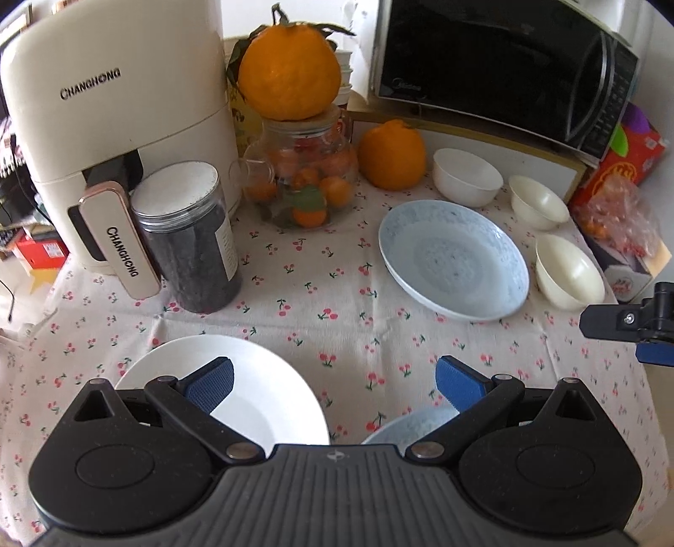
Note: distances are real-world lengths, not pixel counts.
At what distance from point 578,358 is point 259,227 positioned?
396 mm

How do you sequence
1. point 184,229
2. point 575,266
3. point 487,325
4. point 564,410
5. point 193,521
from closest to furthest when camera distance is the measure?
point 193,521
point 564,410
point 184,229
point 487,325
point 575,266

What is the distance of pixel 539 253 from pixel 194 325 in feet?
1.271

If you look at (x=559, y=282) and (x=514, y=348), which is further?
(x=559, y=282)

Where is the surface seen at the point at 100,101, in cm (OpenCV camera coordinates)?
(-17.4, -13.7, 15.3)

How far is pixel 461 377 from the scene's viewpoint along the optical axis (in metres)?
0.116

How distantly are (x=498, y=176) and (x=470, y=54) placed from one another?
185 mm

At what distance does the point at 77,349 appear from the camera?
228 mm

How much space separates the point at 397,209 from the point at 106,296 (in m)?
0.336

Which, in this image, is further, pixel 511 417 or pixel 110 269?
pixel 110 269

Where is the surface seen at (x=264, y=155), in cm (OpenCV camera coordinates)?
(-6.9, -13.1, 29.0)

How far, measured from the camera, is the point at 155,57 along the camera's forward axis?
160 millimetres

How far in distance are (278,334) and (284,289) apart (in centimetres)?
5.0

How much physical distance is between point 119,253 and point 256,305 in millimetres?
131

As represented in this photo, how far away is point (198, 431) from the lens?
0.065 m

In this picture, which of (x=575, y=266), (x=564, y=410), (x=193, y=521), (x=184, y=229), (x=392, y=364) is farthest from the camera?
(x=575, y=266)

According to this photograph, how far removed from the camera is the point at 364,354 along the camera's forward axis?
257 mm

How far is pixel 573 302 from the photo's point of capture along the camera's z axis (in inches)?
10.69

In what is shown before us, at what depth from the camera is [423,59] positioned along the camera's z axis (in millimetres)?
312

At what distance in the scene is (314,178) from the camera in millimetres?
319

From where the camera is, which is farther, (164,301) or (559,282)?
(559,282)

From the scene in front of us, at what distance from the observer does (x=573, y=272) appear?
1.074 feet

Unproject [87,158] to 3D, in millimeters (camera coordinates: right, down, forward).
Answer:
(-197, -101, 178)
